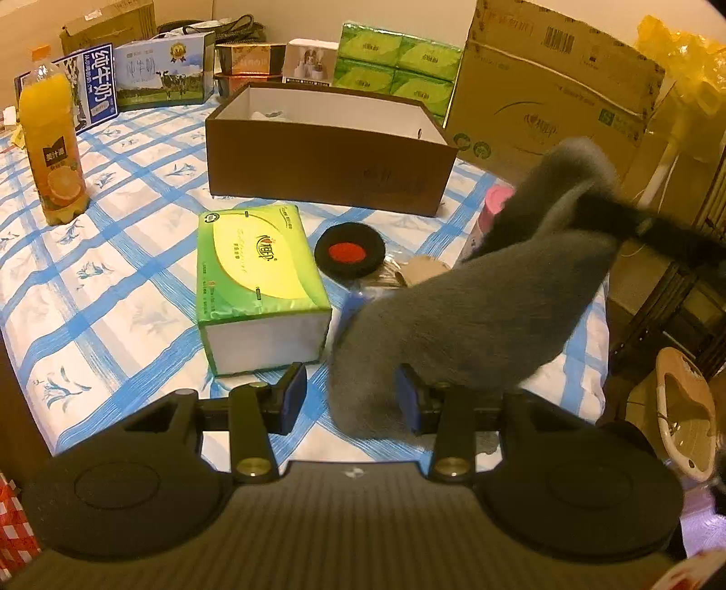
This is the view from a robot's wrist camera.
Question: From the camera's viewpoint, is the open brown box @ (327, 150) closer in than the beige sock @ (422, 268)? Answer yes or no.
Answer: no

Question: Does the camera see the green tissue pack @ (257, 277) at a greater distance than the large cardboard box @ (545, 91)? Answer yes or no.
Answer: no

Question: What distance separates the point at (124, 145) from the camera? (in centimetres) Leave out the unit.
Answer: 55

